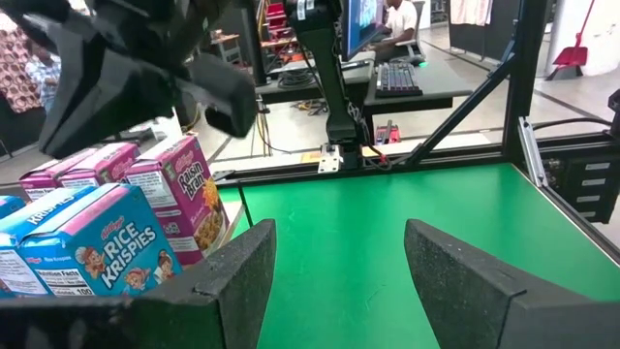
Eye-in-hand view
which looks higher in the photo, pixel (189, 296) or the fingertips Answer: The fingertips
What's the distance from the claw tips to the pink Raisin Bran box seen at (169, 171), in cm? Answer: About 23.0 cm
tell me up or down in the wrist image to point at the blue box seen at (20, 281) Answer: Down
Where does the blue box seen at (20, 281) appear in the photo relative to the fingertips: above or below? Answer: Below
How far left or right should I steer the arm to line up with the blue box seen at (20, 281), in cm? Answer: Left: 21.8 cm
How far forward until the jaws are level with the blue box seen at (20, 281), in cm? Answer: About 8.5 cm
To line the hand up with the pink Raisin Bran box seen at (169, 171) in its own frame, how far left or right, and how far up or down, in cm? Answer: Left: 14.3 cm; down: 3.7 cm
